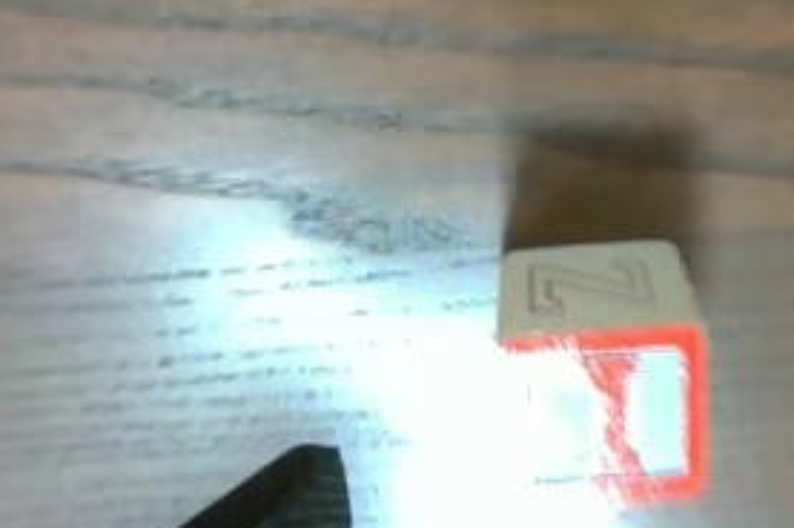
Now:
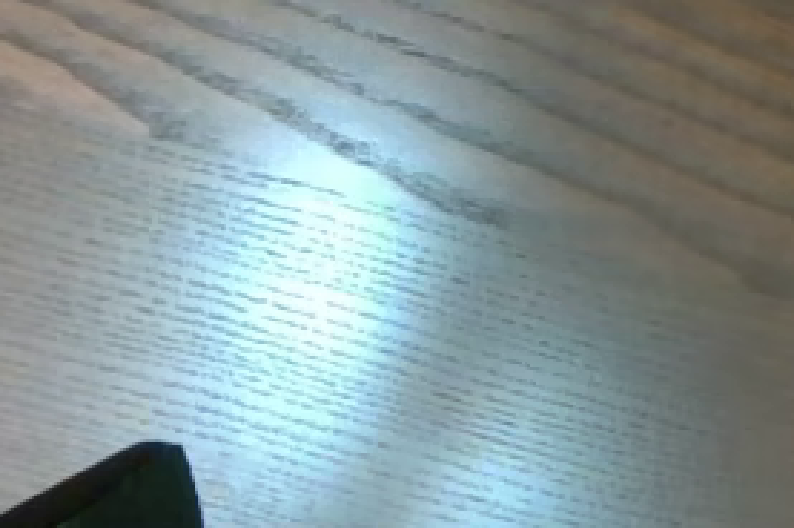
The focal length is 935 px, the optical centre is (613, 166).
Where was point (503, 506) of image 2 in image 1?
out of view
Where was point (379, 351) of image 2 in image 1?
out of view
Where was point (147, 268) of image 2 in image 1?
out of view
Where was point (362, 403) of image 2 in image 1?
out of view
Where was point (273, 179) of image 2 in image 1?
out of view
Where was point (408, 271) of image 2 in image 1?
out of view
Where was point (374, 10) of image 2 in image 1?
out of view
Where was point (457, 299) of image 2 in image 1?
out of view
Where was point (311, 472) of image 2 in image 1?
out of view
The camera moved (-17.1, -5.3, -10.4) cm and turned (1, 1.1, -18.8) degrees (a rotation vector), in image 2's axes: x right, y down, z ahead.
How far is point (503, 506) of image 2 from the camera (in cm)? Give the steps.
In image 1: out of view, so can't triangulate
Depth by eye ≈ 27.8 cm
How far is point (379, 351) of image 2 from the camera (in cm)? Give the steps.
In image 1: out of view, so can't triangulate
Depth by eye ≈ 26.2 cm
